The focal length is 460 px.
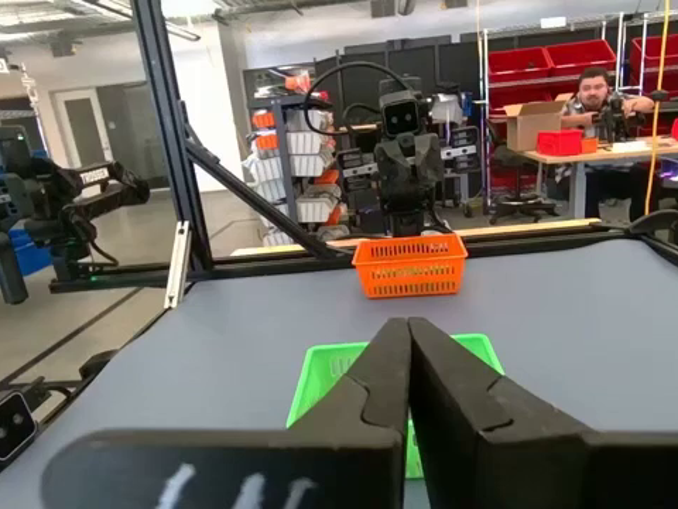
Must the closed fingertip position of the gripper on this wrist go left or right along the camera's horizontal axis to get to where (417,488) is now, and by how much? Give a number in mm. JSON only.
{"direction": "right", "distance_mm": 37}

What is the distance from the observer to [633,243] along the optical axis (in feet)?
2.306

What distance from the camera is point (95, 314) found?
288.8cm

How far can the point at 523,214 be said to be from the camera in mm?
3999

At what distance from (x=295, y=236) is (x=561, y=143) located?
6.947 ft

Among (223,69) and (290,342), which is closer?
(290,342)

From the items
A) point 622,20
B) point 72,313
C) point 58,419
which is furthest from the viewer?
point 622,20

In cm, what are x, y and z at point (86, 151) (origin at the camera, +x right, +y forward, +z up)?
(-249.1, 462.2, 101.4)

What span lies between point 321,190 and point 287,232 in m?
2.439

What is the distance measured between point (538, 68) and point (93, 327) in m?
3.744

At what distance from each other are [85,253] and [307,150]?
2.182 m

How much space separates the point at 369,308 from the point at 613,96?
9.341 feet

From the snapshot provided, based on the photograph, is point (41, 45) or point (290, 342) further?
point (41, 45)

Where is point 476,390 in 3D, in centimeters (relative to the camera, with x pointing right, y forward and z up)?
(2.1, 6.7, -2.0)

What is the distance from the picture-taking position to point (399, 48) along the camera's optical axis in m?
4.207

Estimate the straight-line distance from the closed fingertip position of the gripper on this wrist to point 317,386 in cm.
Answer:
27.8

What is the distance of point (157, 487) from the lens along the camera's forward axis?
0.118 ft

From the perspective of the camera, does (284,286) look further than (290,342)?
Yes

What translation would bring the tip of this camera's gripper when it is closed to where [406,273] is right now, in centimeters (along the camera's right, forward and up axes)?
(7.3, 48.9, -0.6)

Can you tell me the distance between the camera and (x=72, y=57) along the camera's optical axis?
4.455 metres

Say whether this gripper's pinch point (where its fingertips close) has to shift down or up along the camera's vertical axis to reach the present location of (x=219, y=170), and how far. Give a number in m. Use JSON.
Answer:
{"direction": "up", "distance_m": 0.154}

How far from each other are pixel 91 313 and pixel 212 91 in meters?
2.706

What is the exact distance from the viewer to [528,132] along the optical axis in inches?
104.60

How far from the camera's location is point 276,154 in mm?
2860

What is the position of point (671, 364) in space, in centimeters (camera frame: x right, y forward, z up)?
(30.2, 39.6, -9.9)

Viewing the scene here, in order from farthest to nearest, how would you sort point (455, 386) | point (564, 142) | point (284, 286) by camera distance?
point (564, 142) > point (284, 286) > point (455, 386)

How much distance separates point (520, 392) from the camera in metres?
0.066
